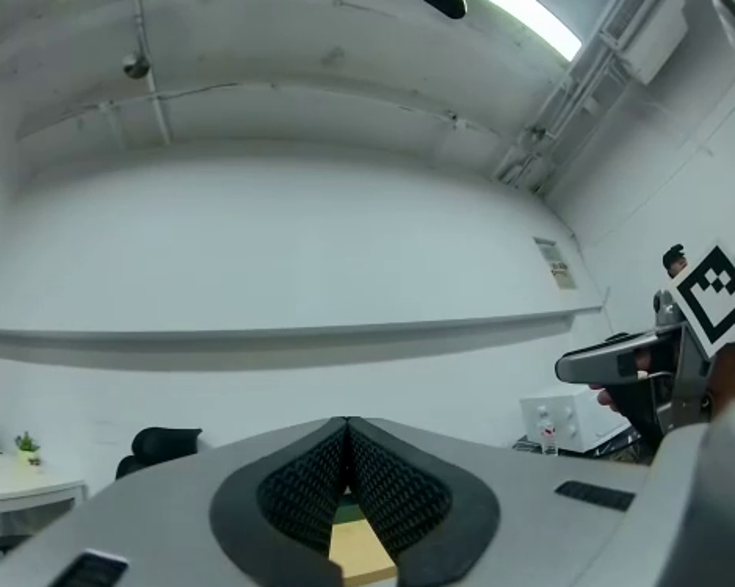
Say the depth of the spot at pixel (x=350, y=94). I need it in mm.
1467 mm or so.
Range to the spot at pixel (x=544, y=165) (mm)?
It's about 2329 mm away.
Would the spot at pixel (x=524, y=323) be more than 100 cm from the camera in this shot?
yes
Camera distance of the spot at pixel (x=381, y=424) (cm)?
Roughly 9.9 cm.
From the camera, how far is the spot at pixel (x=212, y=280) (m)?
The spot at pixel (x=212, y=280) sits about 1.008 m away.
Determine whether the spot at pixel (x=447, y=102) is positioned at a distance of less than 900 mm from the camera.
no
